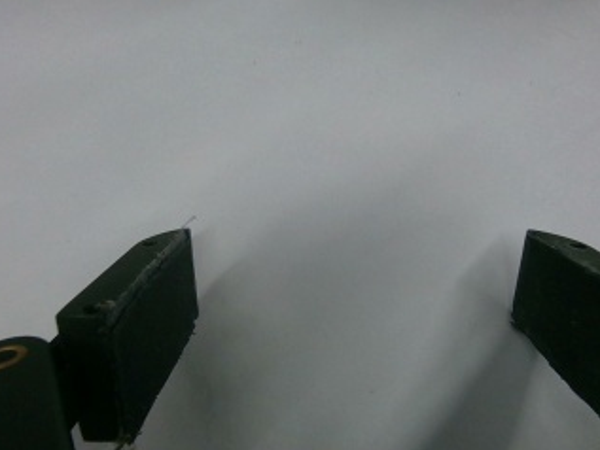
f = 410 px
1. What depth does the camera see pixel (441, 97) at?
(A) 20.7 centimeters
(B) 14.3 centimeters
(B)
2. What depth does the camera see pixel (449, 363) at?
(A) 10.2 centimeters
(B) 7.0 centimeters
(A)
3. What depth does the camera see pixel (303, 53) at?
(A) 5.5 centimeters
(B) 26.3 centimeters
(C) 9.2 centimeters
(D) 15.6 centimeters
(D)
4. What depth does the camera see pixel (27, 191) at?
(A) 13.3 centimeters
(B) 21.1 centimeters
(A)
5. What depth does the camera see pixel (305, 87) at?
(A) 22.9 centimeters
(B) 14.8 centimeters
(B)
6. What depth does the camera see pixel (93, 118) at?
(A) 27.2 centimeters
(B) 7.8 centimeters
(C) 14.6 centimeters
(C)
7. Depth reading at pixel (108, 386)?
(A) 6.4 centimeters
(B) 37.3 centimeters
(C) 11.5 centimeters
(D) 20.7 centimeters
(A)
8. What is the direct line distance between pixel (305, 87) and pixel (27, 191)?
(A) 4.6 centimeters
(B) 20.6 centimeters
(C) 2.2 centimeters
(D) 9.7 centimeters
(D)
